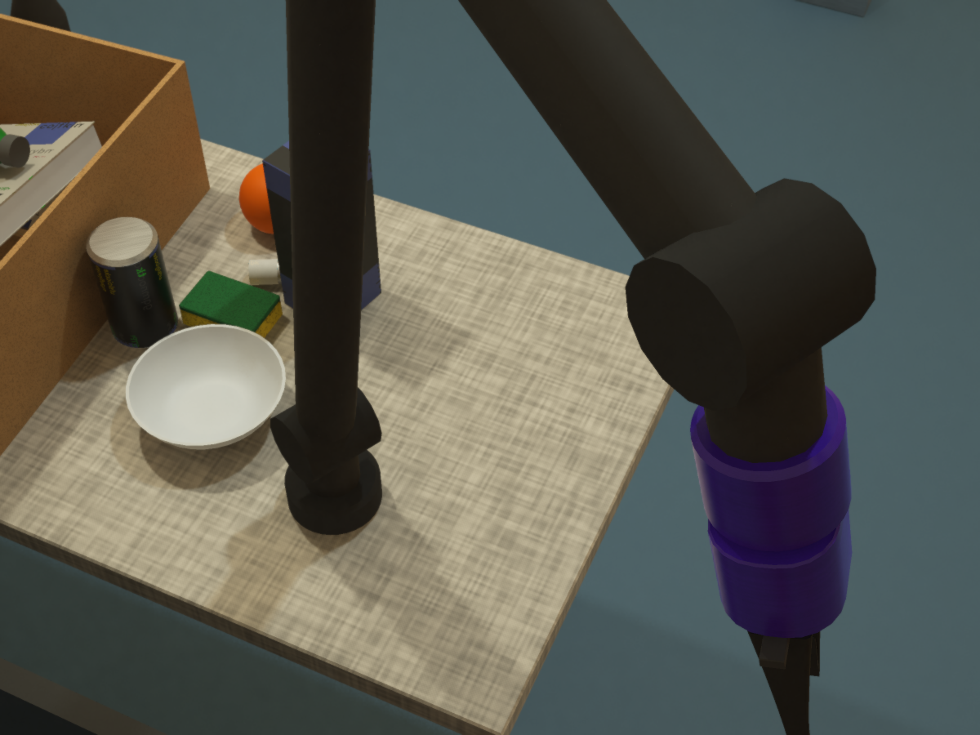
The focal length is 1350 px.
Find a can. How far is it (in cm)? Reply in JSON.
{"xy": [132, 281], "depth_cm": 125.7}
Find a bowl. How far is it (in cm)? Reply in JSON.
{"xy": [206, 386], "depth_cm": 129.5}
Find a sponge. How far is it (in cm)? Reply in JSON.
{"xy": [230, 305], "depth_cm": 133.2}
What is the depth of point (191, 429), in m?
1.261
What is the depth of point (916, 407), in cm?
222.8
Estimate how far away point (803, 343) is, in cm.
49.8
